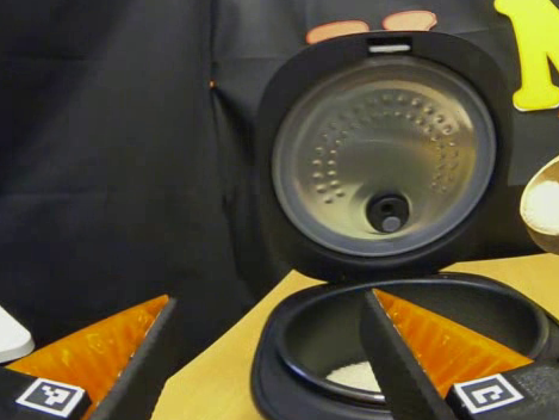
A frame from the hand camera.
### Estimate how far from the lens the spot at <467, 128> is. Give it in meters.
0.288 m

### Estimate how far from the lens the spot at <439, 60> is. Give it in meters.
0.245 m

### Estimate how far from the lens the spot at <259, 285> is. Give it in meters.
1.082 m

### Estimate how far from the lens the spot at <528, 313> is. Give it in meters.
0.236 m

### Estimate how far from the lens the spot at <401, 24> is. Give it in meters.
0.737 m

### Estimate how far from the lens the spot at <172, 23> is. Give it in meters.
0.872 m

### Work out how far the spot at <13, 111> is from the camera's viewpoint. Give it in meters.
0.623 m

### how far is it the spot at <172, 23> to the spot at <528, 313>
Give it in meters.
1.033 m

